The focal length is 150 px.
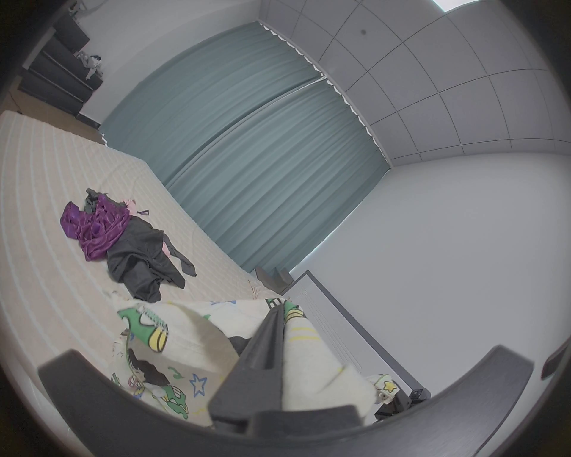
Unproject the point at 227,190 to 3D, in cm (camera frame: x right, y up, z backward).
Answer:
(-62.0, 41.8, -159.5)

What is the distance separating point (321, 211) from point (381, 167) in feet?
4.160

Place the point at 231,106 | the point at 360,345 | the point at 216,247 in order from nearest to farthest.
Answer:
the point at 360,345, the point at 216,247, the point at 231,106

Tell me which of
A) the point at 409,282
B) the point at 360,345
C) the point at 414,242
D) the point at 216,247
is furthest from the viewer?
the point at 216,247

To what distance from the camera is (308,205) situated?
1845mm

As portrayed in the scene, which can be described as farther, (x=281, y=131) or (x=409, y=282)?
(x=281, y=131)

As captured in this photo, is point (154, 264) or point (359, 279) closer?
point (154, 264)

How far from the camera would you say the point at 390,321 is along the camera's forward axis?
0.677 m

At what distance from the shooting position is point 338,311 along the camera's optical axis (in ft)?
3.224

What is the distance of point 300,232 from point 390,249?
1.043 metres

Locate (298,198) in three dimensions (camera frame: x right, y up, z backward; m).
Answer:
(0.164, 0.363, -1.798)

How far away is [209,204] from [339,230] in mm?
1569

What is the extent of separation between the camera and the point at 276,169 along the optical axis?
1680mm

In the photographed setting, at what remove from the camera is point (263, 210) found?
1725 millimetres

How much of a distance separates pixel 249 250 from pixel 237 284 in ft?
2.327

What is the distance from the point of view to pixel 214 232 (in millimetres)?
1624

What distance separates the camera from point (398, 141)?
64.40 inches

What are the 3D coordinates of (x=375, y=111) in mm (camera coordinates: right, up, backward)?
(1214, 1583, -1566)

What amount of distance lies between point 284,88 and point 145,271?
2.264 metres

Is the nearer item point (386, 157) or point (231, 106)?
point (231, 106)

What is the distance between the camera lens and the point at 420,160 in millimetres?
1550

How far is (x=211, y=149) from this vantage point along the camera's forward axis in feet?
4.825

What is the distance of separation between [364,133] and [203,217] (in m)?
2.440
